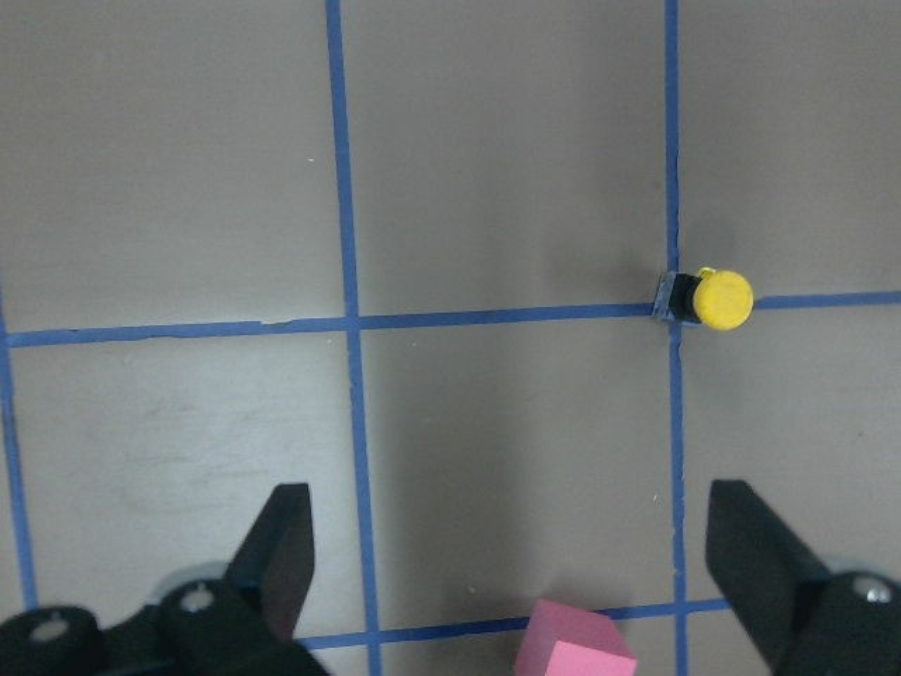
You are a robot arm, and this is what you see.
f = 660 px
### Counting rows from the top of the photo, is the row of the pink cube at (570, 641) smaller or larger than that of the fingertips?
The row number is larger for the pink cube at (570, 641).

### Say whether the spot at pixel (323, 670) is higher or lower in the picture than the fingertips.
The spot at pixel (323, 670) is lower in the picture.

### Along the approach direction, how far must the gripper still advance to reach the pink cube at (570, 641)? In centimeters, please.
Something like 25.5 centimeters.

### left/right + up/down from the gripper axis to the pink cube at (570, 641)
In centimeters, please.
To line the gripper up with the pink cube at (570, 641) in its own frame, it should move 5.8 centimeters to the right and 22.9 centimeters down.

